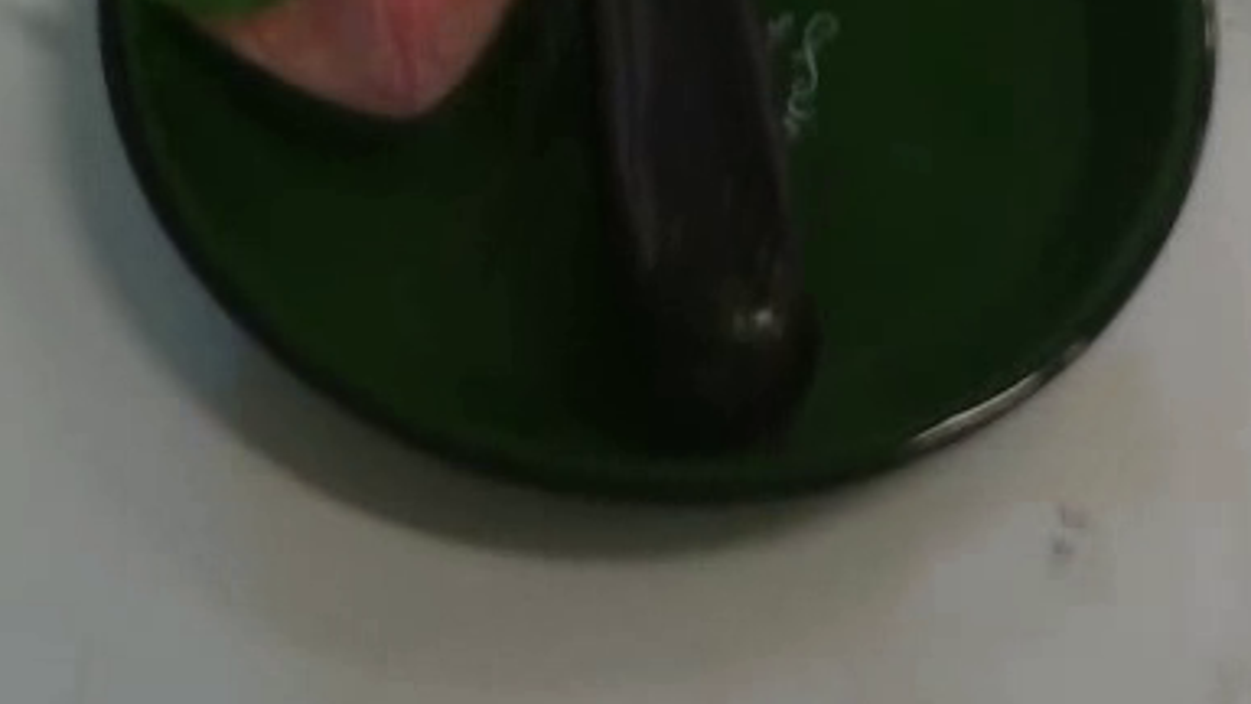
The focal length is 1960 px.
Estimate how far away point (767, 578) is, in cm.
38.9
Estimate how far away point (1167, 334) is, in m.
0.41
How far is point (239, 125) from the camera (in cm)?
40.4
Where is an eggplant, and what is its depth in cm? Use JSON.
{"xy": [695, 148], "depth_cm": 37.5}
